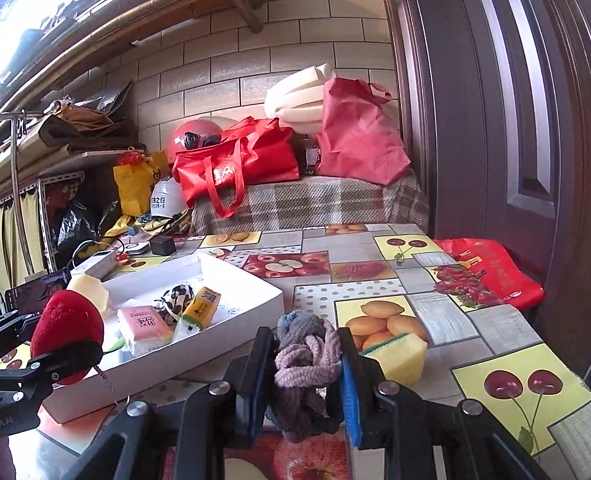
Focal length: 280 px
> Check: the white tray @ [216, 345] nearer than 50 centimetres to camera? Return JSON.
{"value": true}
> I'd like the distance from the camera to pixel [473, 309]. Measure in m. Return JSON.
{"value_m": 0.287}
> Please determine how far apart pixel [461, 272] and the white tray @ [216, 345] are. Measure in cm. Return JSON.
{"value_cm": 38.0}
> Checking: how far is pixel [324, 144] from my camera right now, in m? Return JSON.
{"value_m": 0.785}
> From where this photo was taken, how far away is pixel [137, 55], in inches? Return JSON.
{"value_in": 41.3}
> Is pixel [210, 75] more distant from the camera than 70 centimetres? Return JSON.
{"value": true}
